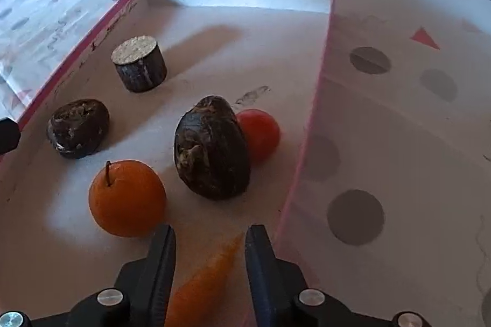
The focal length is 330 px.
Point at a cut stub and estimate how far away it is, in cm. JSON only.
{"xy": [137, 61], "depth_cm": 21.1}
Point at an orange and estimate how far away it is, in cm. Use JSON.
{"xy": [125, 194], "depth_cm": 14.6}
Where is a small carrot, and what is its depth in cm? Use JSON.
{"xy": [197, 298], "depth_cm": 13.5}
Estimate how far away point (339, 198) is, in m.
0.158
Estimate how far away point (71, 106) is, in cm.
20.7
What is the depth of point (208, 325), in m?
0.134
